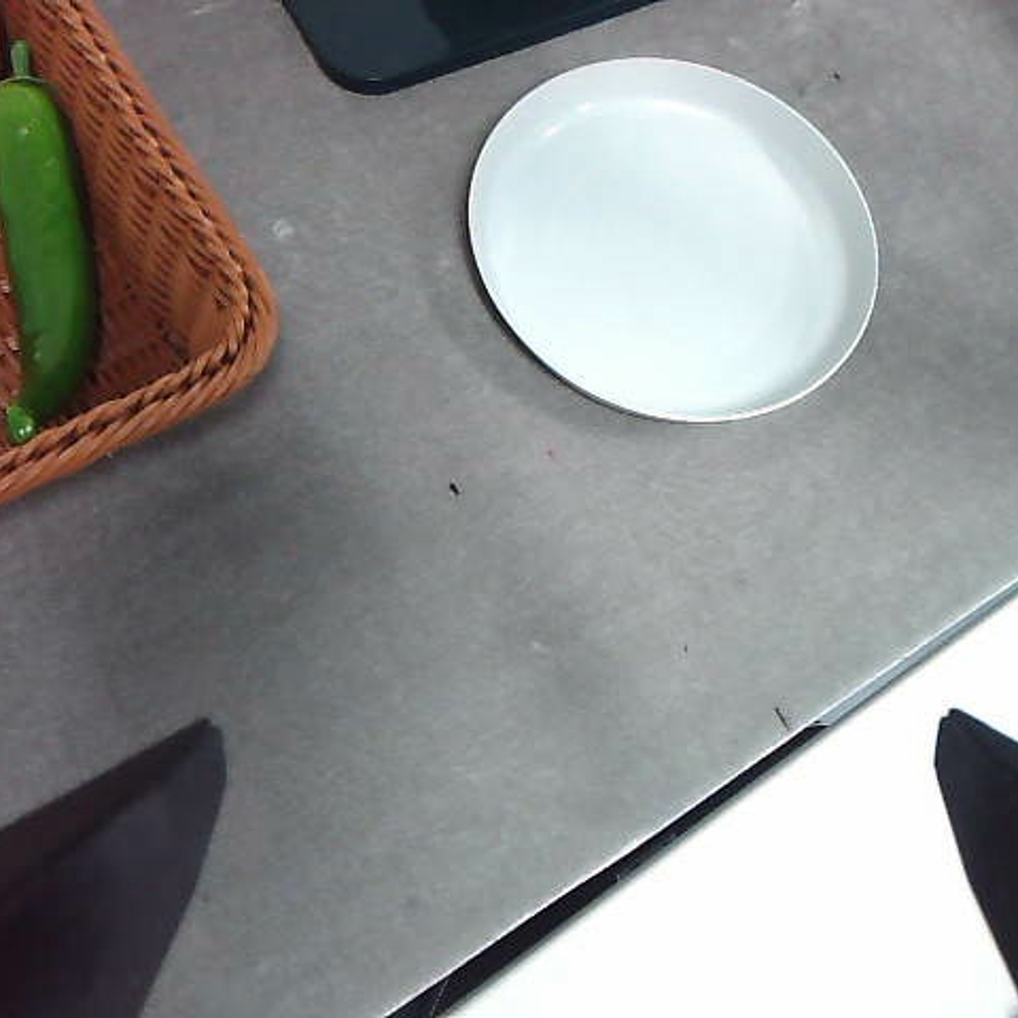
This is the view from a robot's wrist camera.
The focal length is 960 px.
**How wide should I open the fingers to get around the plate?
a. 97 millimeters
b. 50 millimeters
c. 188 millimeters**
c. 188 millimeters

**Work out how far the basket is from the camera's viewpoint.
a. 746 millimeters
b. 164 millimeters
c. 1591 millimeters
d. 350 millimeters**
d. 350 millimeters

